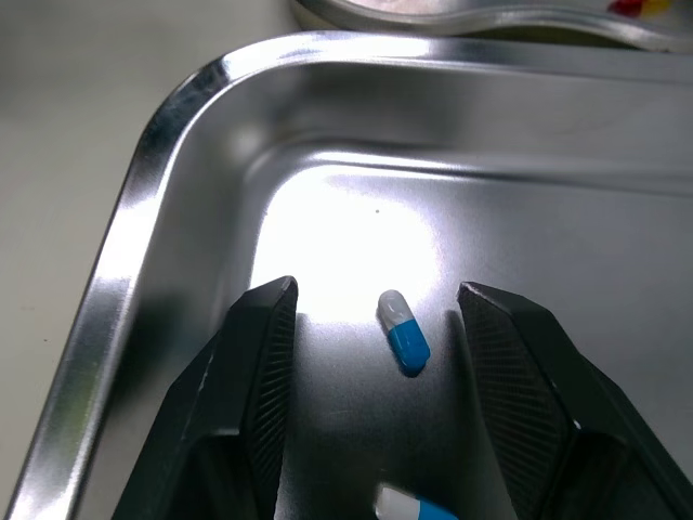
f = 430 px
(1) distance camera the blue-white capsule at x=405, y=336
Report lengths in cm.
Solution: 10.5 cm.
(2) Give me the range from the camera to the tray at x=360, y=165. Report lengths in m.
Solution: 0.127 m.
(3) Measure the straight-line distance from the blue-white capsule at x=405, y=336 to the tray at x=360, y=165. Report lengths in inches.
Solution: 2.1 in.
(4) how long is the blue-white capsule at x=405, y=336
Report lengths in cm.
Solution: 2.1 cm.
